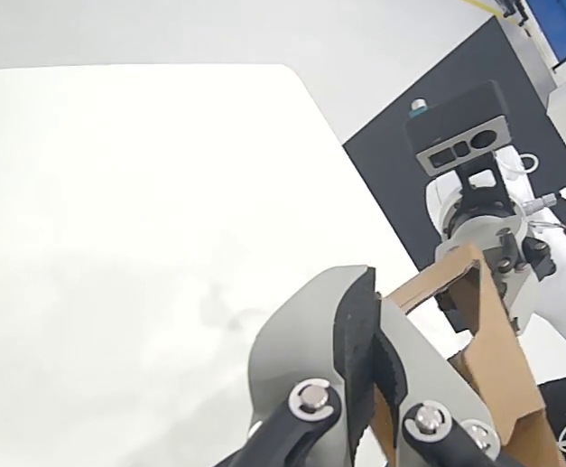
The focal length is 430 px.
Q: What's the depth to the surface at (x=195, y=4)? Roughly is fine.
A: 74 inches
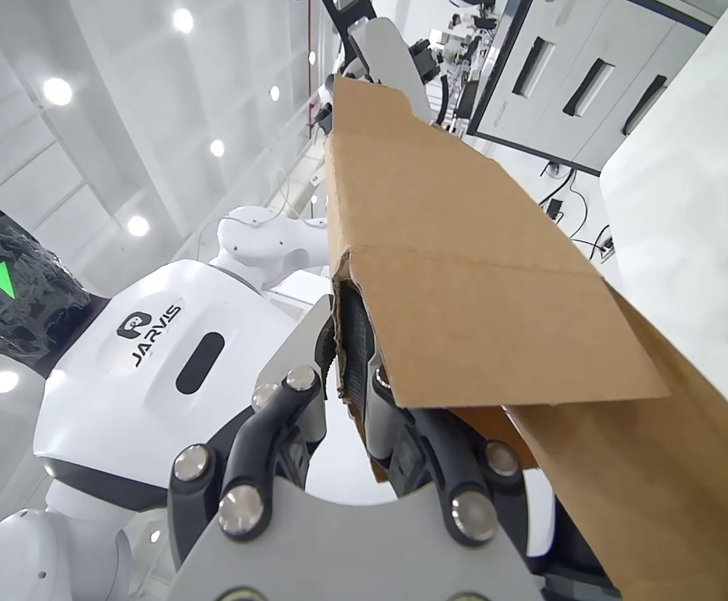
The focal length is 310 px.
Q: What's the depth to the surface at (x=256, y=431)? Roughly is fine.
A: 3 inches
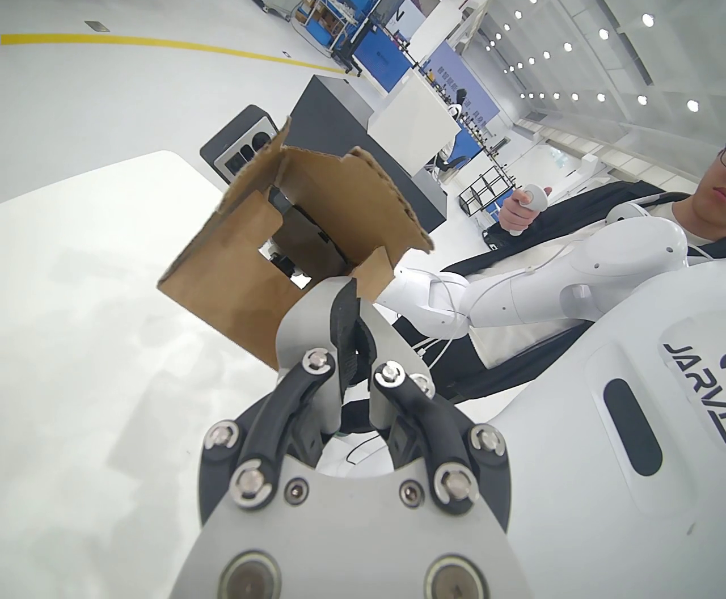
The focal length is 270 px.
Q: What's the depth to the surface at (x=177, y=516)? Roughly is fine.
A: 13 inches
